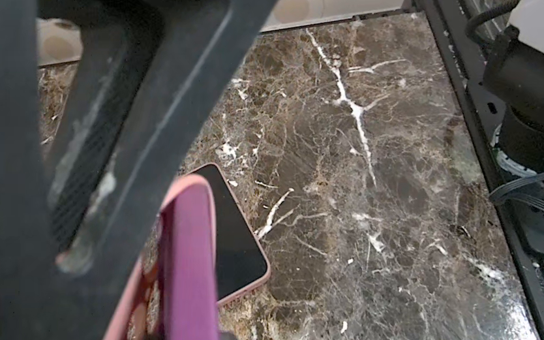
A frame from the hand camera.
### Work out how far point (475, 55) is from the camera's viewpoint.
0.571 metres.

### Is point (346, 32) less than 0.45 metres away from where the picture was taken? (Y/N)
N.

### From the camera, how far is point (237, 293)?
0.441 metres.

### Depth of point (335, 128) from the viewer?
0.543 metres.

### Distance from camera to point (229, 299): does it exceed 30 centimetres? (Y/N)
Y.

